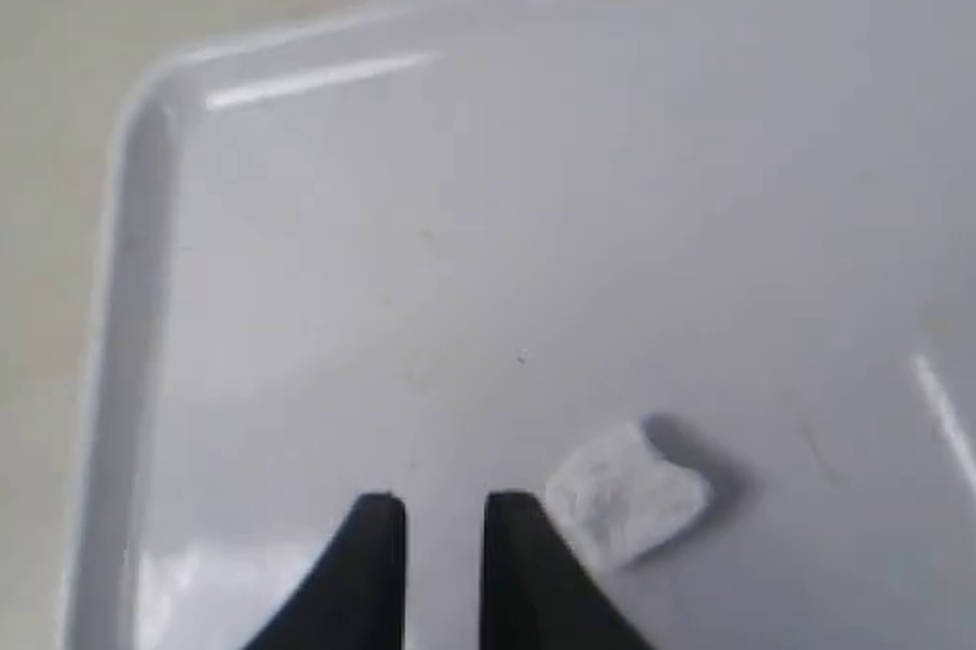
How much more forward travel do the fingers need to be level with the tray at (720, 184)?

I'd say 10.5 centimeters.

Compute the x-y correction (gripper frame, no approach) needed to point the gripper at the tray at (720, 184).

It's 6.2 centimeters to the right and 2.4 centimeters up.

